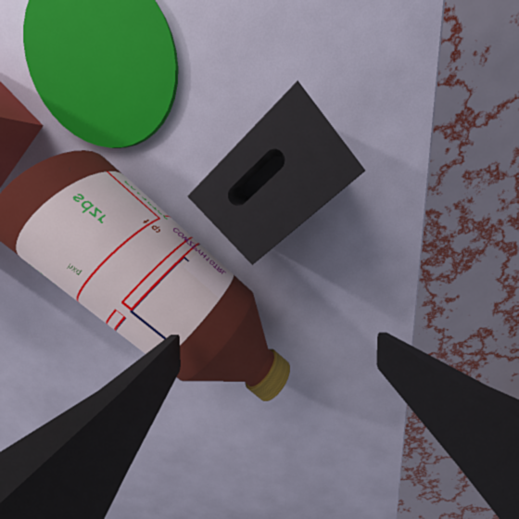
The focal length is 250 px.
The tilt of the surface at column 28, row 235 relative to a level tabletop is 1 deg.
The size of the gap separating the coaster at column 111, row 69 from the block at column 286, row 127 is 4.9 centimeters.
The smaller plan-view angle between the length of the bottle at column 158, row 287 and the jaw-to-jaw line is 44 deg.
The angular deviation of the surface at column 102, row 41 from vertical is 90 deg.
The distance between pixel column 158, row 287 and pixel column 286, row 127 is 9.4 centimeters.
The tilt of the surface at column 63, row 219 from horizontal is 27 deg.
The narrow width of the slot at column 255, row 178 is 1.0 centimeters.
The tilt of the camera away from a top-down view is 20 deg.
